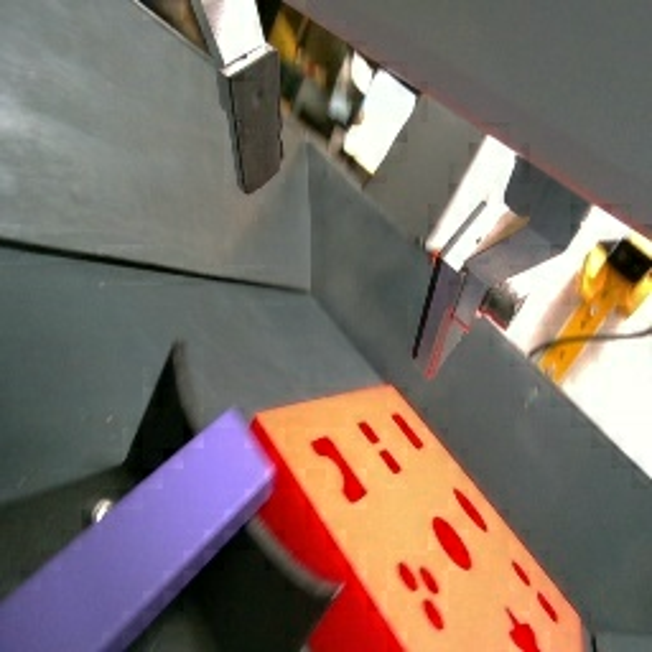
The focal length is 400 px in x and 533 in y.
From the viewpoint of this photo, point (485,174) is 26 inches away.
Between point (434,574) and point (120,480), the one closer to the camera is point (120,480).
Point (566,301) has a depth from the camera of 22 inches.
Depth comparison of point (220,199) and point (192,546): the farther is point (220,199).
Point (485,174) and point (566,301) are 8 inches apart.
